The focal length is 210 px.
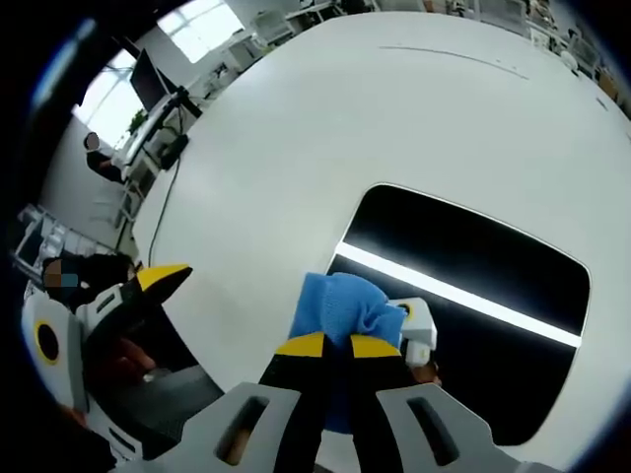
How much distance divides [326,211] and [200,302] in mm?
170

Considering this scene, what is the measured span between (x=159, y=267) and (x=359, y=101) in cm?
27.9

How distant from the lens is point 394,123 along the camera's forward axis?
0.185 meters

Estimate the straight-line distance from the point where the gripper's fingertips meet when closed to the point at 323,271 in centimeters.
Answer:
4.5

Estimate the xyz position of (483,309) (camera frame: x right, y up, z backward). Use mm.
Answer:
(105, -47, -103)

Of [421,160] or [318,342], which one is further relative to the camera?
[421,160]

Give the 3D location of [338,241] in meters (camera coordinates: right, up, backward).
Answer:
(0.010, -0.002, -0.162)

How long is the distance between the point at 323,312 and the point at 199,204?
0.816ft

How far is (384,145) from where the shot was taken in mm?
180

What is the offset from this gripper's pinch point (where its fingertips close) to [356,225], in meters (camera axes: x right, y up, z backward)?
(0.012, 0.066, -0.028)

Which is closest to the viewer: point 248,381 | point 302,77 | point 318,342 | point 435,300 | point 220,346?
point 318,342

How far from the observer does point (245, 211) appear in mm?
212

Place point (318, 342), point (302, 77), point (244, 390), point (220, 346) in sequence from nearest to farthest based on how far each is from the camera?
point (244, 390)
point (318, 342)
point (220, 346)
point (302, 77)

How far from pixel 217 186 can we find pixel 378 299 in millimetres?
250

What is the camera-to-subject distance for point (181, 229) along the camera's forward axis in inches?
10.07

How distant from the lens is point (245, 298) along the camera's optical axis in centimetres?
17.5

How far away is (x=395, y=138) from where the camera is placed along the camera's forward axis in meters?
0.178

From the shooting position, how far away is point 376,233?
0.487 feet

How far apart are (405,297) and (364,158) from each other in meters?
0.128

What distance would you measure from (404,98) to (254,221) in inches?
8.91

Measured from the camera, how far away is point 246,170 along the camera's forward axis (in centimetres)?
23.8

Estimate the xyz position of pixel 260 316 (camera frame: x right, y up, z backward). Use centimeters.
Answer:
(-5.6, -6.7, -16.4)

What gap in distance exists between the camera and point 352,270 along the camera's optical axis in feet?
0.478

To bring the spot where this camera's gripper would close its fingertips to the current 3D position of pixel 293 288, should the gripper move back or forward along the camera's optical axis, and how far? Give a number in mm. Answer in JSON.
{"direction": "forward", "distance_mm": 35}

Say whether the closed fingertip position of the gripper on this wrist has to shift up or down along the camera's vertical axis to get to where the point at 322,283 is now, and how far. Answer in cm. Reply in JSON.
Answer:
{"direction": "up", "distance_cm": 3.0}

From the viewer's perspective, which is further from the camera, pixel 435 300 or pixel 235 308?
pixel 235 308
